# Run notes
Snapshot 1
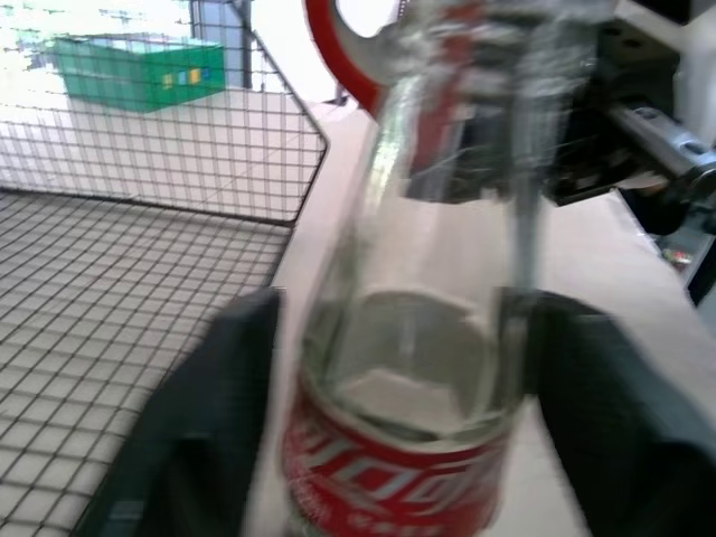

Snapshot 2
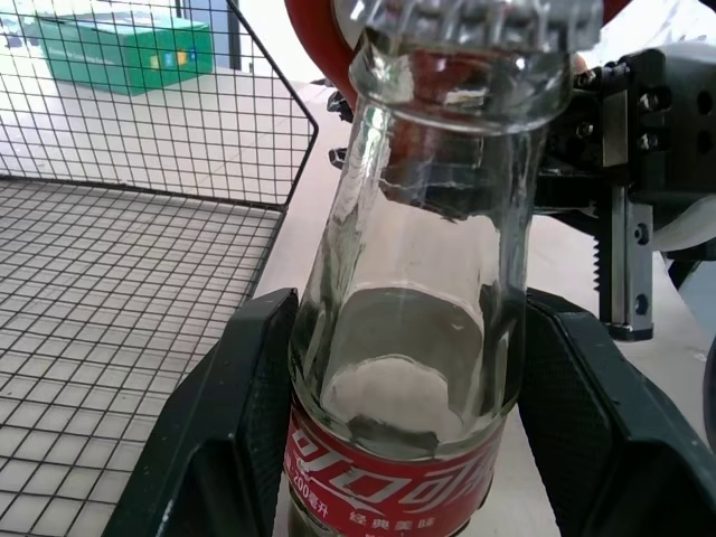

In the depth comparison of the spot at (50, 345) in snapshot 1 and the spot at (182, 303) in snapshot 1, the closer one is the spot at (50, 345) in snapshot 1.
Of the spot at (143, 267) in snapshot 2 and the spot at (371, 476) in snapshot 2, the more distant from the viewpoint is the spot at (143, 267) in snapshot 2.
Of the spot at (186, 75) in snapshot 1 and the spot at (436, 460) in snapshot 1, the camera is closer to the spot at (436, 460) in snapshot 1.
